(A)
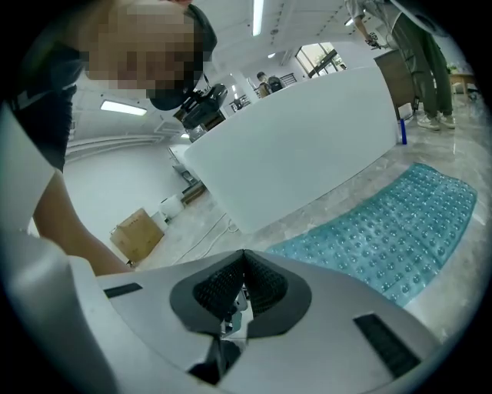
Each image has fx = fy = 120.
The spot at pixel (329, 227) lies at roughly 15.8 inches from the camera.
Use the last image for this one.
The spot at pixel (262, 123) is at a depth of 17.5 inches.
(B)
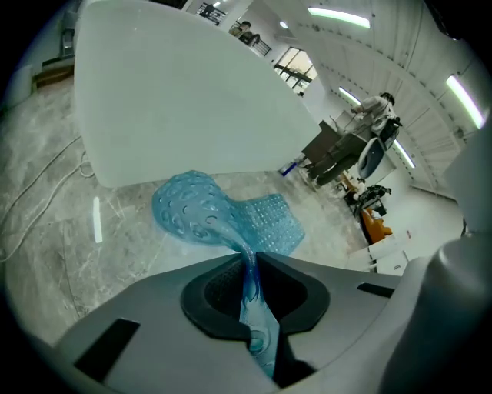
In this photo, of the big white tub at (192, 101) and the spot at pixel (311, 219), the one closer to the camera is the big white tub at (192, 101).
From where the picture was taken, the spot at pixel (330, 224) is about 49.0 inches away.
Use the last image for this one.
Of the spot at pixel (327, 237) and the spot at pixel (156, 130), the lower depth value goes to the spot at pixel (156, 130).
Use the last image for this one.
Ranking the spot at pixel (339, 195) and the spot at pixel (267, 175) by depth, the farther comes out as the spot at pixel (339, 195).
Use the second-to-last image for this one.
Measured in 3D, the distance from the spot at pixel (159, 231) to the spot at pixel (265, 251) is 84.2 inches.
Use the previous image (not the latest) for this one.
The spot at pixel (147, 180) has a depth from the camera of 110.9 inches.
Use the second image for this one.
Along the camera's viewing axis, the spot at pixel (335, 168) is 50.0 inches out.
